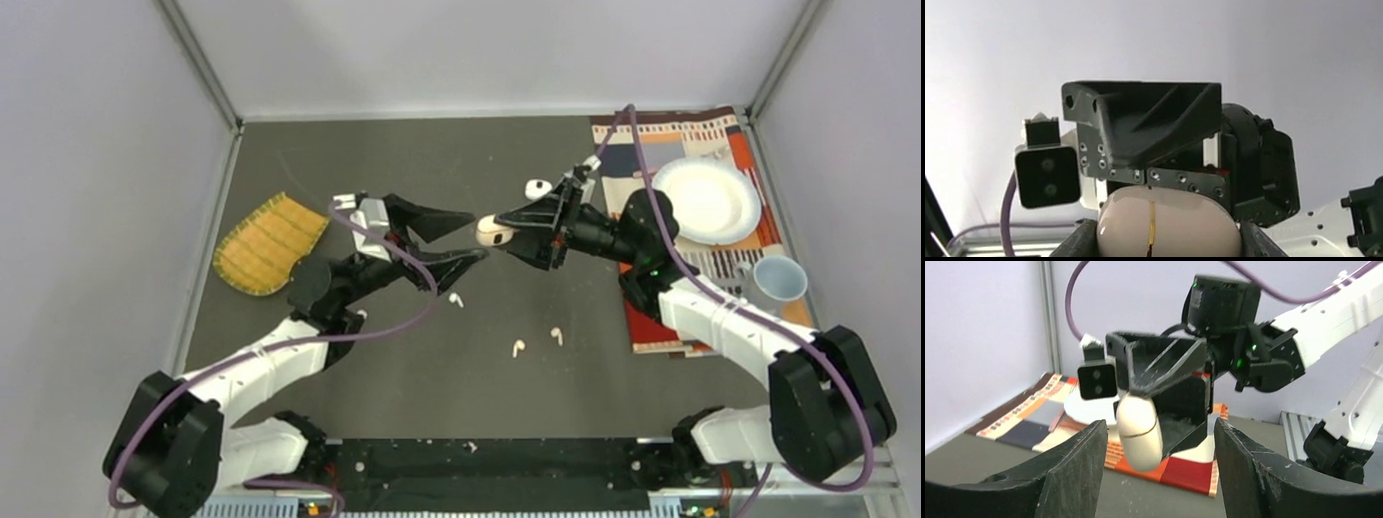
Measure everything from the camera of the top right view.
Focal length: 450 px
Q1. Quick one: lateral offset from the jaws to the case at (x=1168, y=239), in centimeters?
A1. left 0.1

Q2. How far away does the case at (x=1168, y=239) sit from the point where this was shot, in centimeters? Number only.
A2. 13.2

